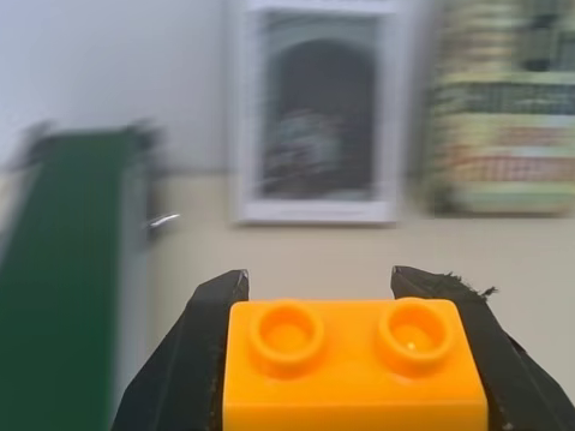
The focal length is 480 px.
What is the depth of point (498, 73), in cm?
44.1
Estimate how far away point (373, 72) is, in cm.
45.2
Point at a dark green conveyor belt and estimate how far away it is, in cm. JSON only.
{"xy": [55, 331], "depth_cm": 24.9}
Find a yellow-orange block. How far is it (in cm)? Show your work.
Pixel: (354, 401)
Edges: (223, 412), (486, 412)
Span in pixels = 486 − 223 = 263 px
Actual span ≈ 3.3 cm
Distance from the camera = focal length × actual span ÷ span in pixels = 480 × 3.3 ÷ 263 = 6.0 cm
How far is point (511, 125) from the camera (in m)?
0.461
